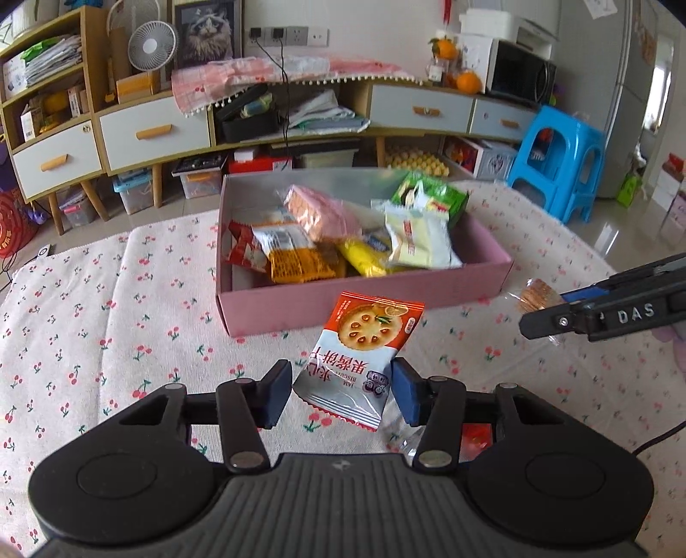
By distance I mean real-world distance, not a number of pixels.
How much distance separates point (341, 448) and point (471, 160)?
4.854 ft

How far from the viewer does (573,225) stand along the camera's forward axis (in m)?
1.15

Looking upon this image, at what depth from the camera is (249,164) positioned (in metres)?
1.00

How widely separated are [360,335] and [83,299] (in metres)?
0.28

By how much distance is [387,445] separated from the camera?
7.12 inches

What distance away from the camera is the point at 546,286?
0.679ft

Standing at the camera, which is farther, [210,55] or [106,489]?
[210,55]

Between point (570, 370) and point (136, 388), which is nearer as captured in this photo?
point (136, 388)

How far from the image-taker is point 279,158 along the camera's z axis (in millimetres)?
1031

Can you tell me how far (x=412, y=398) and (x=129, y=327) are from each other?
0.791 ft

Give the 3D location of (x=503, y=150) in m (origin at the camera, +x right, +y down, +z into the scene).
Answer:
(0.765, -0.660, 1.251)

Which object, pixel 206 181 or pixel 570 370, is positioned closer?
pixel 570 370

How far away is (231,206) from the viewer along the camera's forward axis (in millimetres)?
341

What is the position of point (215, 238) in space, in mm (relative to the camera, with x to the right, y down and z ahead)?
(-133, -57, 322)

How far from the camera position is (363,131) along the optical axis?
104.5cm

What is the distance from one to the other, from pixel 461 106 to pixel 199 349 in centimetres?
132.2

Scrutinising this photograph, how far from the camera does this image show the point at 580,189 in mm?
1070

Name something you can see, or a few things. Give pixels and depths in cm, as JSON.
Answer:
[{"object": "cherry-print cloth", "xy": [128, 309], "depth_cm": 24.3}, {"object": "pink box", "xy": [300, 305], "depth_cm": 22.7}]
